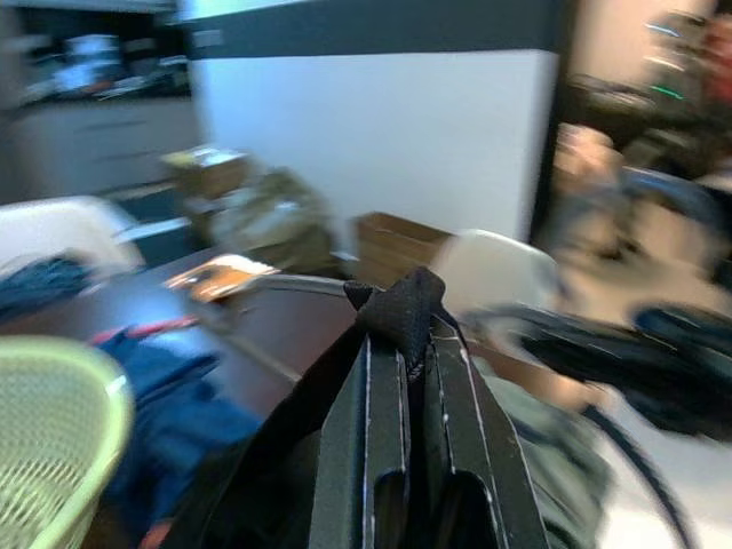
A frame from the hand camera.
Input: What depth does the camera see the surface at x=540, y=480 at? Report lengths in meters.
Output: Roughly 0.366 m from the viewpoint.
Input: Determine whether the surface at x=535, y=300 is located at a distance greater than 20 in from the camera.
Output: yes
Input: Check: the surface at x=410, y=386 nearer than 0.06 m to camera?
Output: no
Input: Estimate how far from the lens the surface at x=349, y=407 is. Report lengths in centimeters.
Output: It's about 7.3 cm away.
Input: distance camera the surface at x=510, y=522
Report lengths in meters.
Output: About 0.061 m.
